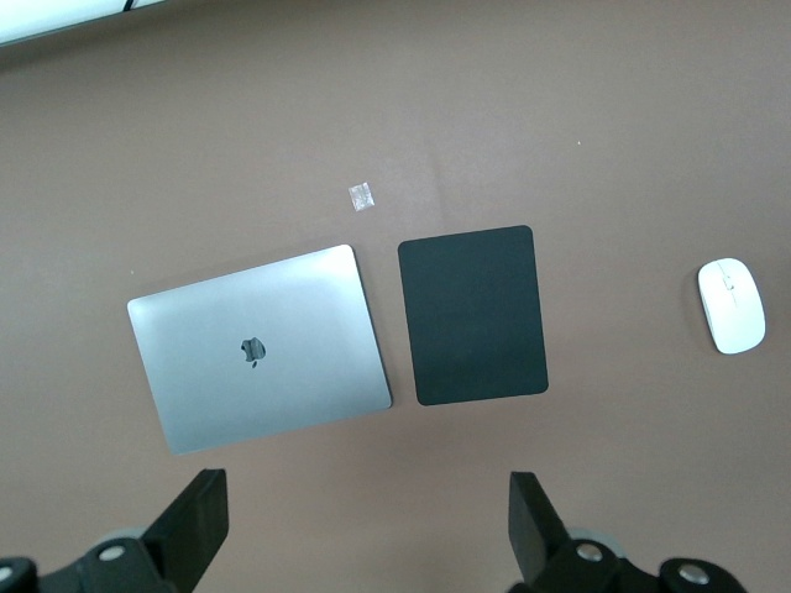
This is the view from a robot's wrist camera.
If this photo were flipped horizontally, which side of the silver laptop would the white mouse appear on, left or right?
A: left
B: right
A
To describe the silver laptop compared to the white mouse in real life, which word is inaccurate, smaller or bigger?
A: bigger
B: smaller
B
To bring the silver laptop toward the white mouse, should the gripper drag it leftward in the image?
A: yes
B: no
B
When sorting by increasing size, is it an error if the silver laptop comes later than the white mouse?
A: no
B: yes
A
